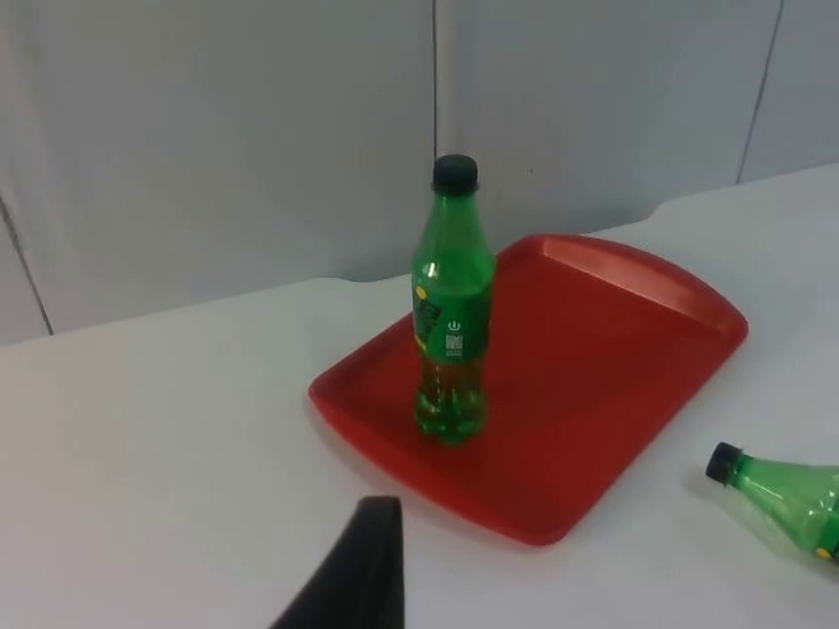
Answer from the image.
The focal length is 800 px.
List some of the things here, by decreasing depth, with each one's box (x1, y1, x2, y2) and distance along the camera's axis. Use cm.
- red tray: [309, 236, 747, 545], 75.2 cm
- green plastic bottle: [705, 443, 839, 563], 55.3 cm
- green plastic bottle: [412, 155, 496, 444], 54.7 cm

